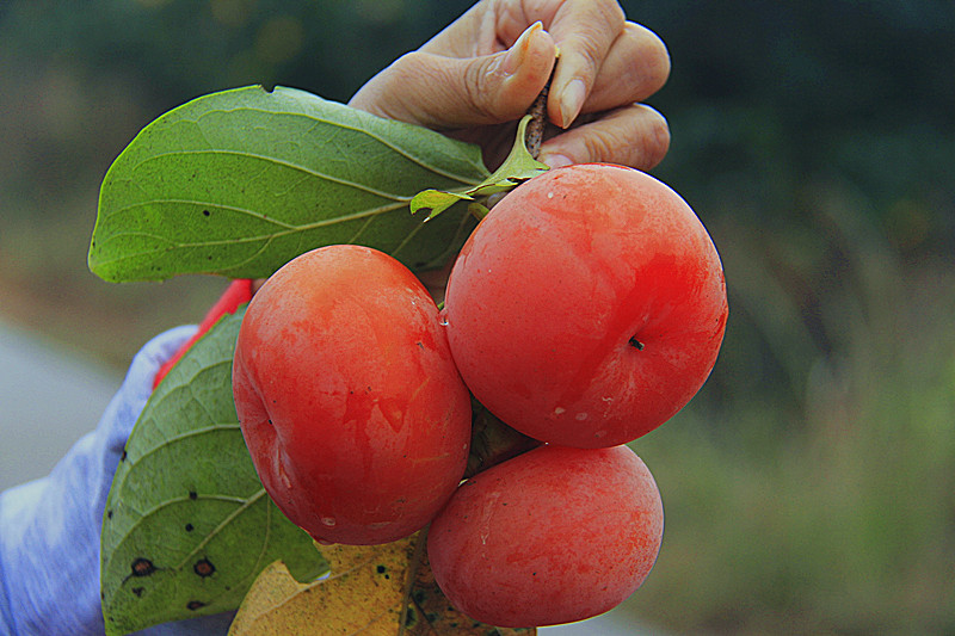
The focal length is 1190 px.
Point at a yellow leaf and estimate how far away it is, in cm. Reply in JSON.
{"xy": [332, 596], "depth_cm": 31.9}
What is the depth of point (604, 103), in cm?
41.7
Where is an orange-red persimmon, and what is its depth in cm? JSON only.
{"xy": [350, 397], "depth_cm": 26.6}
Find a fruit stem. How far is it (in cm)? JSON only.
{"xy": [537, 121], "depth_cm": 35.8}
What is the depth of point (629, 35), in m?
0.423
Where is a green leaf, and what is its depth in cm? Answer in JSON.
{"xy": [272, 186], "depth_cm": 33.1}
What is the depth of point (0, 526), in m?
0.505
